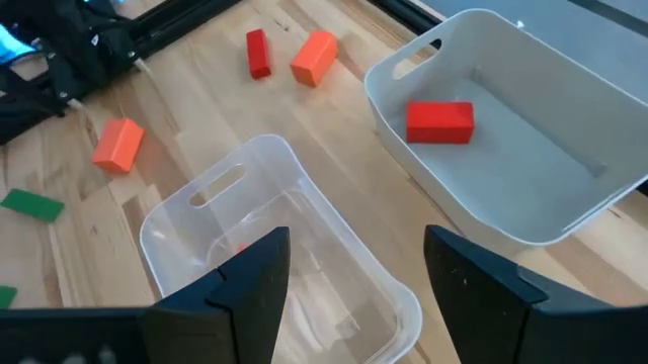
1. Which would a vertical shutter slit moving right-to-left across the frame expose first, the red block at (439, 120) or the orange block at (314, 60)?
the red block
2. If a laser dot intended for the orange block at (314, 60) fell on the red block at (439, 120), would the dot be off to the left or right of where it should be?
right
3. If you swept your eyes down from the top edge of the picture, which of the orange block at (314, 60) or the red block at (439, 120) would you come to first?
the orange block
